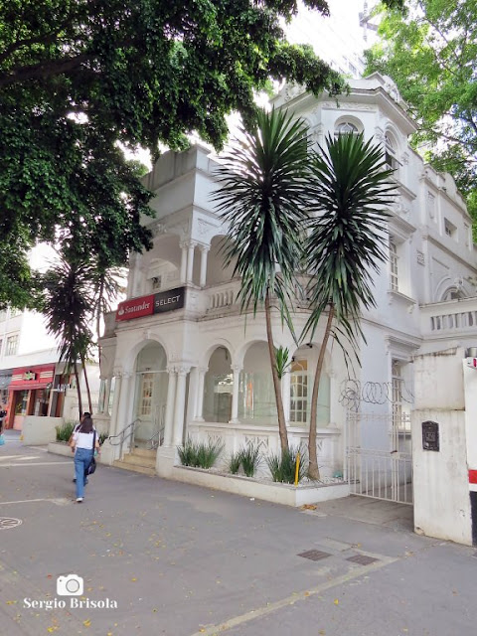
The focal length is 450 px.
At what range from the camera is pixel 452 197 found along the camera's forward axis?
1781 centimetres

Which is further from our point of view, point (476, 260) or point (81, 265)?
point (476, 260)

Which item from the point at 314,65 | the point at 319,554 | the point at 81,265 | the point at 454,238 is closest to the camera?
the point at 319,554

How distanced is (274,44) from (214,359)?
8889 millimetres

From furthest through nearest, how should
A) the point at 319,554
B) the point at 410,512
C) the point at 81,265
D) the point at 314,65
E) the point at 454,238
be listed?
the point at 454,238 → the point at 81,265 → the point at 314,65 → the point at 410,512 → the point at 319,554

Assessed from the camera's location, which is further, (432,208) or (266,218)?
(432,208)

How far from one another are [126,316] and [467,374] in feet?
35.6

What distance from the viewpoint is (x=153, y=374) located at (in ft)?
52.5

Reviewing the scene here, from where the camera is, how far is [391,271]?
1401 centimetres

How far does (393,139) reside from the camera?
1490 centimetres

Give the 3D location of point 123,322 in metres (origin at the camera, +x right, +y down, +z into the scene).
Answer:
(-3.86, 0.15, 15.02)

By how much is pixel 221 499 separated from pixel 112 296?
9172 millimetres

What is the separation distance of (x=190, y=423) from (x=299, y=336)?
13.5ft

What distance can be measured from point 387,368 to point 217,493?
18.6ft

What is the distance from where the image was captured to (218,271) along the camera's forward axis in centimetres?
1667

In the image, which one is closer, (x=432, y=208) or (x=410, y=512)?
(x=410, y=512)

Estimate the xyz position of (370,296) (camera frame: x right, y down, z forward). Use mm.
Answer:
(2902, -471, 9859)

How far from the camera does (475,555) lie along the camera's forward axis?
19.9ft

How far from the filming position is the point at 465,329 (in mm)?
12938

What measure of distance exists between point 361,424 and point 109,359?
32.6 ft

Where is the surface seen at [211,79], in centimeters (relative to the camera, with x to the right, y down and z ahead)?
(-58, -505, 945)

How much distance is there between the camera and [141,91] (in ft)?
30.7

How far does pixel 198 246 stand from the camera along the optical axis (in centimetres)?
1398
